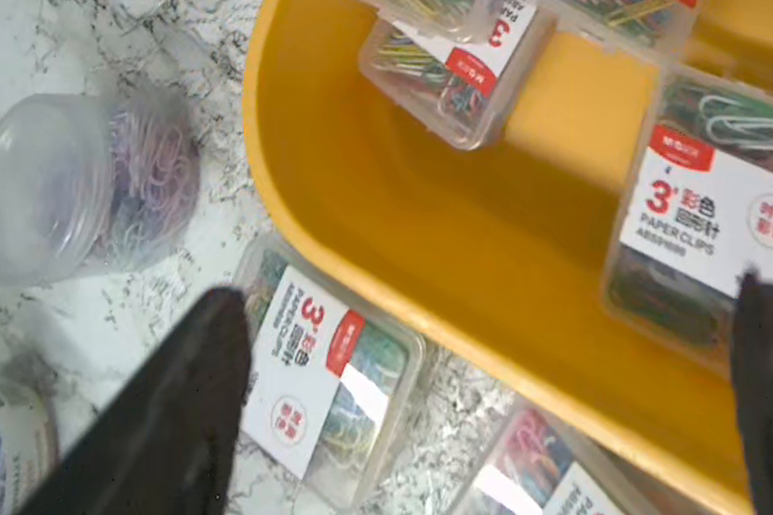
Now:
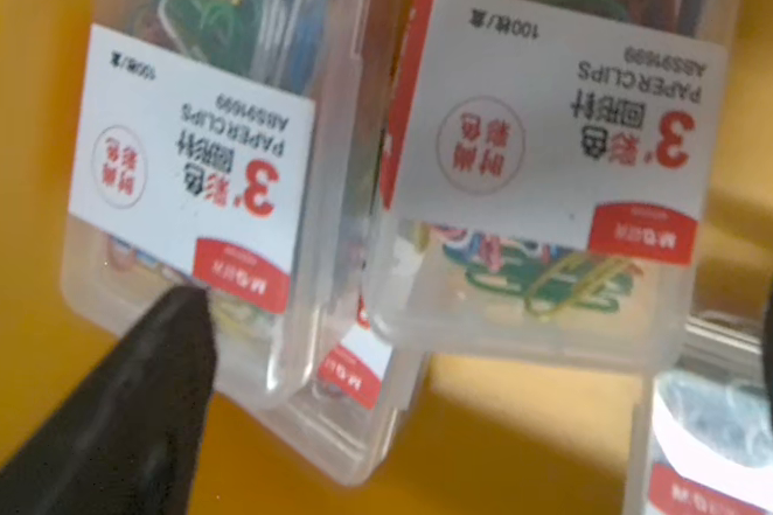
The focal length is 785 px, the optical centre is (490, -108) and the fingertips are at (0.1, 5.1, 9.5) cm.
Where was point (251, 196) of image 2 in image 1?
out of view
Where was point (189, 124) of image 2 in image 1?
out of view
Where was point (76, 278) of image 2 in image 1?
out of view
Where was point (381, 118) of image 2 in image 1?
out of view
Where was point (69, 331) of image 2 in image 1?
[332, 2]
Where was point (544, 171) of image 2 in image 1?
out of view
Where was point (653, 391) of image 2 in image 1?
[661, 87]
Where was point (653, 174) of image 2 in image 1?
out of view
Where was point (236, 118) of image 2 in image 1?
out of view
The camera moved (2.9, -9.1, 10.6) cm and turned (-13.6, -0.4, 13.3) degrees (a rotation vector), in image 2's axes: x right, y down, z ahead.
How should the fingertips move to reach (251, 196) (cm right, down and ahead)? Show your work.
In image 1: out of view, so can't triangulate
Depth ≈ 12.6 cm
Right of the camera ≈ -3.8 cm
Down from the camera ≈ 4.6 cm
From the fingertips = (right, down, depth) - fingertips = (-3.8, 4.6, 12.6) - (0.1, 5.1, 9.5) = (-3.9, -0.5, 3.1) cm
Is that point where the fingertips would close? no
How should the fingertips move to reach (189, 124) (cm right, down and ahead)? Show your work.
In image 1: out of view, so can't triangulate
Depth ≈ 13.0 cm
Right of the camera ≈ -5.0 cm
Down from the camera ≈ 3.6 cm
From the fingertips = (right, down, depth) - fingertips = (-5.0, 3.6, 13.0) - (0.1, 5.1, 9.5) = (-5.1, -1.5, 3.5) cm
Is that point where the fingertips would close? no
